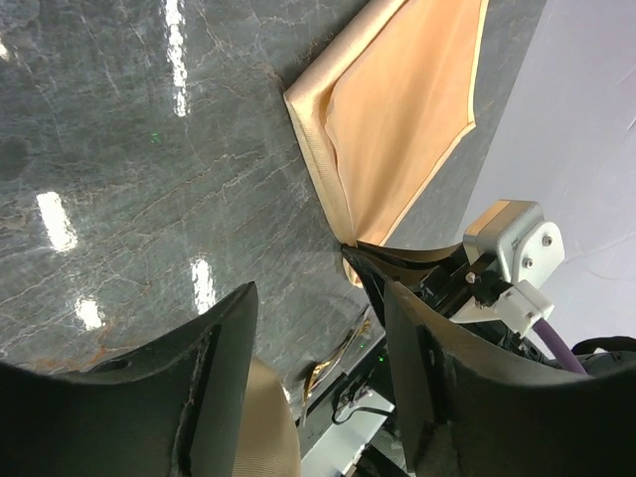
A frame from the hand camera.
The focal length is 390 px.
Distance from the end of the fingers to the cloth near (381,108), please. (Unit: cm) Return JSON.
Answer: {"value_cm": 18.6}
